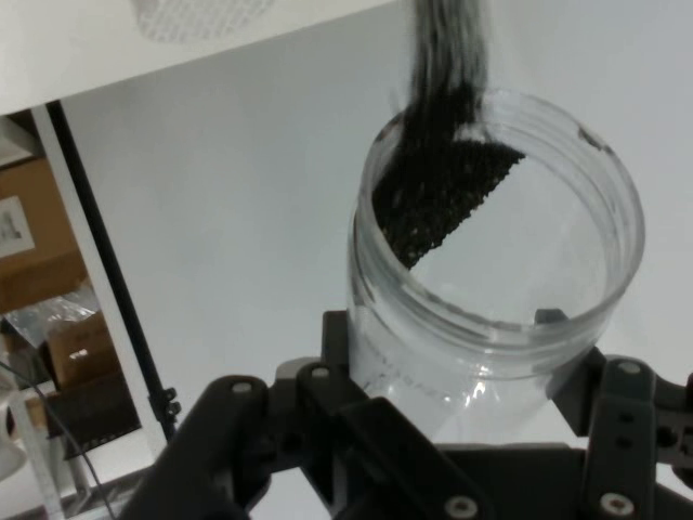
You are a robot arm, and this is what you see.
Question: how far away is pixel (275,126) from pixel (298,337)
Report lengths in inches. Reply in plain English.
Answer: Around 12.6 inches, point to point.

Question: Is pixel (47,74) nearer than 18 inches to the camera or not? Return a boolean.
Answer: False

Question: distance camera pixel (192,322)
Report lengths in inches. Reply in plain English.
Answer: Close to 39.6 inches.

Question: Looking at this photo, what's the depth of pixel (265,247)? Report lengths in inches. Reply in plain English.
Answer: The camera is 39.0 inches from pixel (265,247).

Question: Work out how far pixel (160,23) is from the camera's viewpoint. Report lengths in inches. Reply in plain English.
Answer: Depth: 11.3 inches.

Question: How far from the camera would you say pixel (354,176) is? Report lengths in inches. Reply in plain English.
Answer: Depth: 38.3 inches.

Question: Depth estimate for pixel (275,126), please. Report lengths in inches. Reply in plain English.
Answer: 38.7 inches from the camera.

